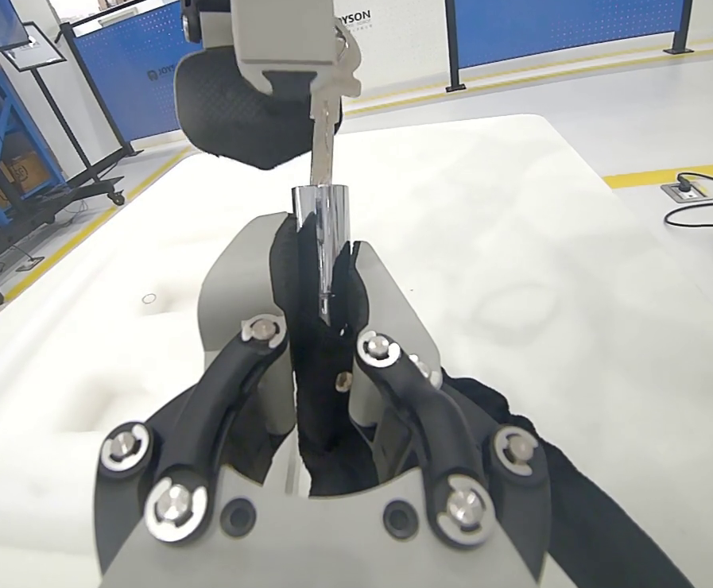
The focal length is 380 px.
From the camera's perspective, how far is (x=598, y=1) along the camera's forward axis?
7.367 feet

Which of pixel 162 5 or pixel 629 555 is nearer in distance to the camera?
pixel 629 555

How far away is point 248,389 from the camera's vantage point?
0.269ft

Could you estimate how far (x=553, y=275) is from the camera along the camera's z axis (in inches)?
11.27

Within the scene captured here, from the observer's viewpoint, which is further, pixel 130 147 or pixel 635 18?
pixel 130 147

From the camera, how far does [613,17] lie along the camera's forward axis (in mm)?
2288

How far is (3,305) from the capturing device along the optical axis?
159.2 centimetres

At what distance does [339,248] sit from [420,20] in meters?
3.045

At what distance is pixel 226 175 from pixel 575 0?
9.447 ft

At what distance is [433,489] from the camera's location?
0.216 feet

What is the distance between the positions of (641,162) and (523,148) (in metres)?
1.426

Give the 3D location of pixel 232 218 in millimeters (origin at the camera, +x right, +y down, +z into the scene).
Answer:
(-122, -73, 362)

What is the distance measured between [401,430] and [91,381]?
0.226 metres

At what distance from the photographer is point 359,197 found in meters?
0.432

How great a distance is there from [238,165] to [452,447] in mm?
601

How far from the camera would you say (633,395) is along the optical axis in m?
0.208

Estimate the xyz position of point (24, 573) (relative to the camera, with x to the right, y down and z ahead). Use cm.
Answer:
(-16.0, 13.7, 17.2)

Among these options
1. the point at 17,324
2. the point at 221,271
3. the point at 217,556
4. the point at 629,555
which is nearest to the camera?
the point at 217,556

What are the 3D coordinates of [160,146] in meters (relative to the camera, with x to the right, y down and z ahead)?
(-1.876, -1.400, 3.353)

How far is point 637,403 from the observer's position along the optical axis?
204 millimetres

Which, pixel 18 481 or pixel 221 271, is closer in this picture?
pixel 221 271

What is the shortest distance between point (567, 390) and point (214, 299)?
0.196 m

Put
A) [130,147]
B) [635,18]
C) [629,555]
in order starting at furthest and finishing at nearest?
1. [130,147]
2. [635,18]
3. [629,555]
